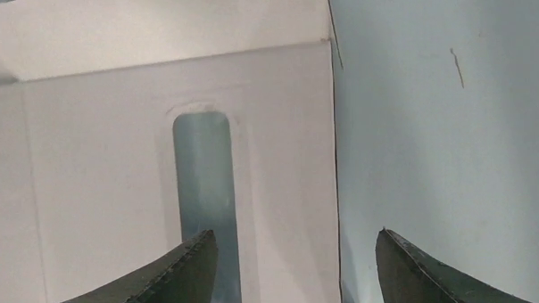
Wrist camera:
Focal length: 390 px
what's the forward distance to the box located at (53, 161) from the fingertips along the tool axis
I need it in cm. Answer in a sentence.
Along the tool axis, the box located at (53, 161) sits beyond the tool tip by 11.6 centimetres.
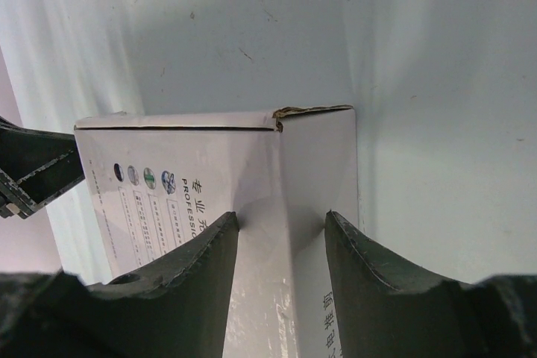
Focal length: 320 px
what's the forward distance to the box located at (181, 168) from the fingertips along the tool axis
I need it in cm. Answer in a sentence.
Along the tool axis, the box located at (181, 168) sits beyond the tool tip by 2.7 centimetres.
